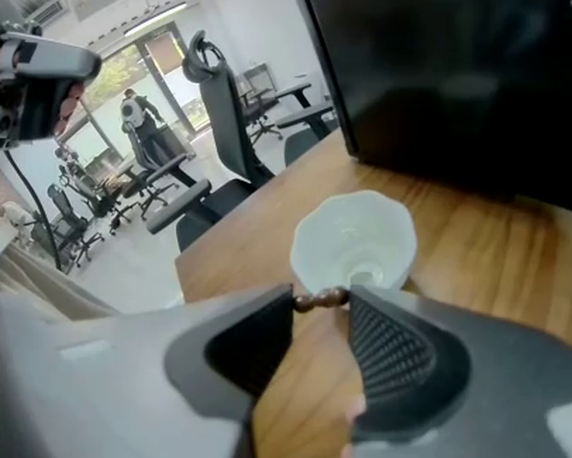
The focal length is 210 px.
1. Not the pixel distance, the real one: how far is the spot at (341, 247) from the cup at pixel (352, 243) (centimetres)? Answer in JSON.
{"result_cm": 1.3}
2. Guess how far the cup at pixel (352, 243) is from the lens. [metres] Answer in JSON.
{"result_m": 0.211}
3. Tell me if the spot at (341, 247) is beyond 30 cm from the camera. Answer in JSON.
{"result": false}
